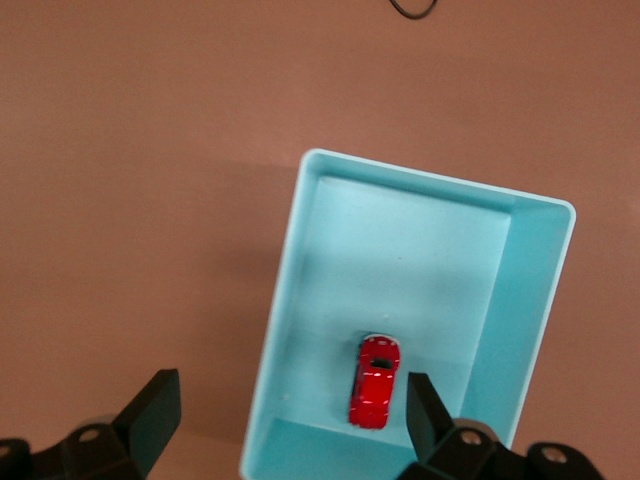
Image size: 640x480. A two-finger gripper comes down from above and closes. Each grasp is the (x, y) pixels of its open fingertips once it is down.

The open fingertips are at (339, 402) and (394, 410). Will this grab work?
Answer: Yes

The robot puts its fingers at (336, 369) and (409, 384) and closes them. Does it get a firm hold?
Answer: Yes

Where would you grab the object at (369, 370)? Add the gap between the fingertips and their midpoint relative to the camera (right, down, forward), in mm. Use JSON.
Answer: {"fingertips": [[346, 373], [398, 383]], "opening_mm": 59, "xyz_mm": [55, 151, 425]}

